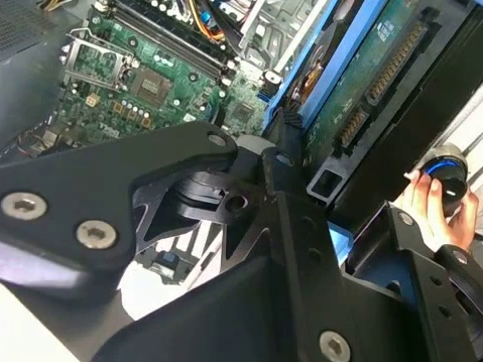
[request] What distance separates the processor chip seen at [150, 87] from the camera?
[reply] 18.7 in.
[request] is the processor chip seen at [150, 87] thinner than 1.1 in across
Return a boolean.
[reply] False
